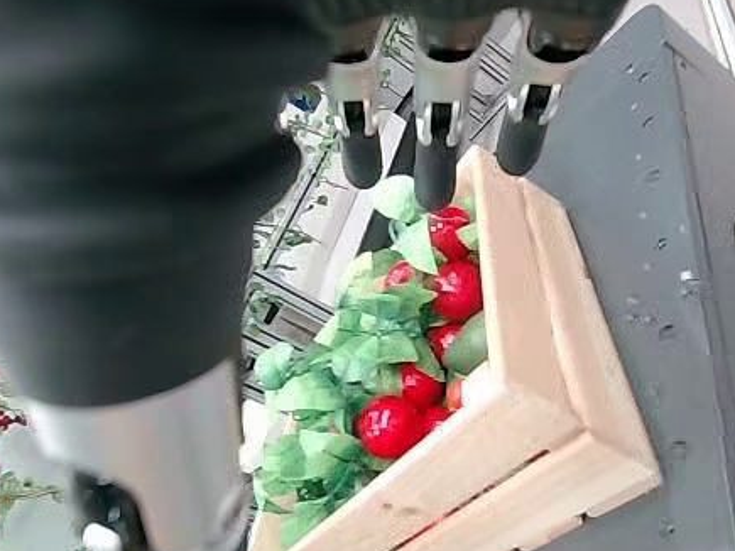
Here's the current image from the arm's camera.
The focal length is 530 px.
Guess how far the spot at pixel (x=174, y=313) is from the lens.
59 millimeters
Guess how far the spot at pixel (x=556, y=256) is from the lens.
460 millimeters
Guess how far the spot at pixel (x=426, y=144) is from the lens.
183 millimeters
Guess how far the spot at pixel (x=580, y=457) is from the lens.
323 millimeters
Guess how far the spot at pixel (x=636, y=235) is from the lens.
474 millimeters
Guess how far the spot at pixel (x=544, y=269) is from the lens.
432 millimeters
